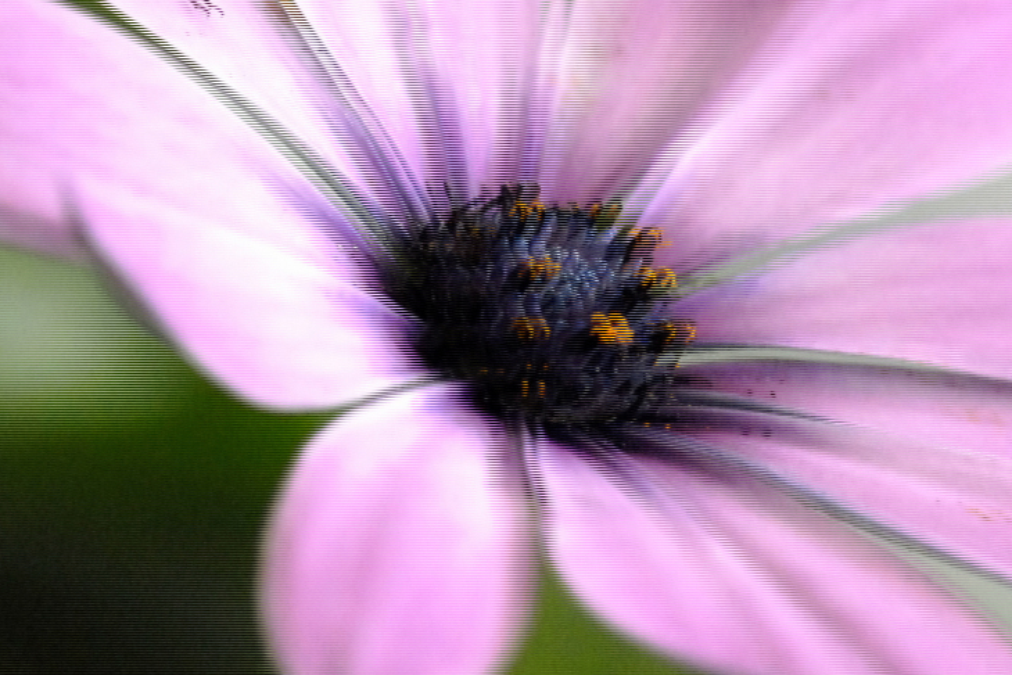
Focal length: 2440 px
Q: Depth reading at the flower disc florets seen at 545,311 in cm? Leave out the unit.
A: 9.2
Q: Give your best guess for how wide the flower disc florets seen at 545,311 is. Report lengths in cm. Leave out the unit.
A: 1.1
